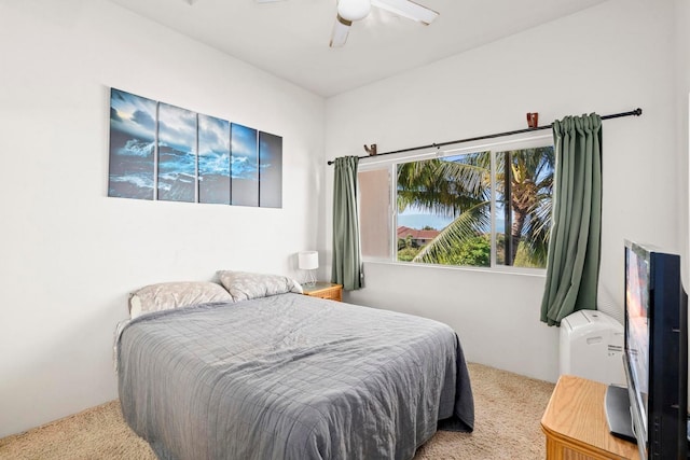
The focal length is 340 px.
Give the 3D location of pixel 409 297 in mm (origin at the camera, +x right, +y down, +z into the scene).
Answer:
(667, 707, 3496)

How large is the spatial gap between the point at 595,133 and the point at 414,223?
66.5 inches

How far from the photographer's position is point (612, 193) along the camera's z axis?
2422 mm

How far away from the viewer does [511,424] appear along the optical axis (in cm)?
212

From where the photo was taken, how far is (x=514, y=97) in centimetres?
286

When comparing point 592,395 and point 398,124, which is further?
point 398,124

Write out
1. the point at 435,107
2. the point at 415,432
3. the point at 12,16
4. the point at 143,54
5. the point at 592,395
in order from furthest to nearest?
the point at 435,107, the point at 143,54, the point at 12,16, the point at 415,432, the point at 592,395

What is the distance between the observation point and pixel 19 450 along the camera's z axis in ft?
6.25

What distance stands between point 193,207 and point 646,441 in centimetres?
304

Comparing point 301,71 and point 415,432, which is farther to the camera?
point 301,71

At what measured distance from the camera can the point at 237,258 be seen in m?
3.28

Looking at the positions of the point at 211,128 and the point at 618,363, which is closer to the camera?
the point at 618,363

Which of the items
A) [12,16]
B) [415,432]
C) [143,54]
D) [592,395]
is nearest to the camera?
[592,395]

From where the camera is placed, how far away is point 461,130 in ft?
10.3

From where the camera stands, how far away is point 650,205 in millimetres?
2270

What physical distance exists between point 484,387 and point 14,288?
3.29 meters

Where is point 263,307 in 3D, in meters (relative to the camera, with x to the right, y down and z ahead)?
(-0.63, 0.60, 2.59)

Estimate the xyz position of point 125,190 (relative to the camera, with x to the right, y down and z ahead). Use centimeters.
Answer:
(-165, -30, 253)

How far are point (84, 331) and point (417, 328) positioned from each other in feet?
7.48

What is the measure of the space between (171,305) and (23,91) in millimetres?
1636

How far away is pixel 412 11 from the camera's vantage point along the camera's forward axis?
6.92 ft

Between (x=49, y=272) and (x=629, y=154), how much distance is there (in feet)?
13.1

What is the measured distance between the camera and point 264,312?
8.02 feet
